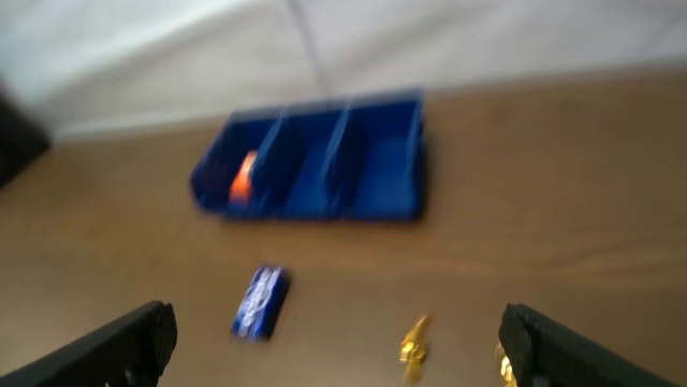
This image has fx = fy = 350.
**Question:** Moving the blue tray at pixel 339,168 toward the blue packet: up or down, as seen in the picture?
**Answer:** down

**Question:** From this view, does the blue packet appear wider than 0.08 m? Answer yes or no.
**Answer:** no

